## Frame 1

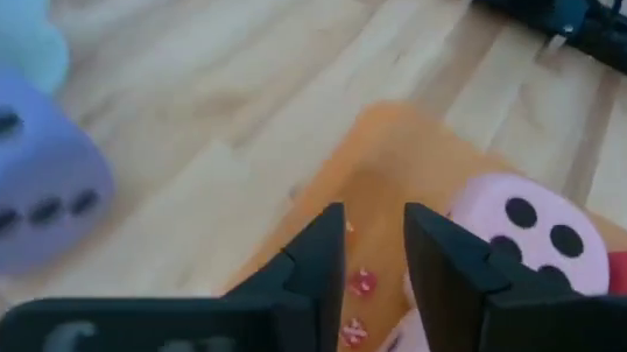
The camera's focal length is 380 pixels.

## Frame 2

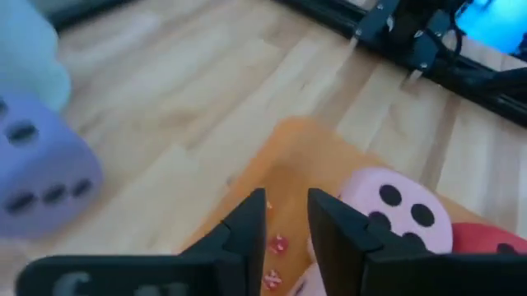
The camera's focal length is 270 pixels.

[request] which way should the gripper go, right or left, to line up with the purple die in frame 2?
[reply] left
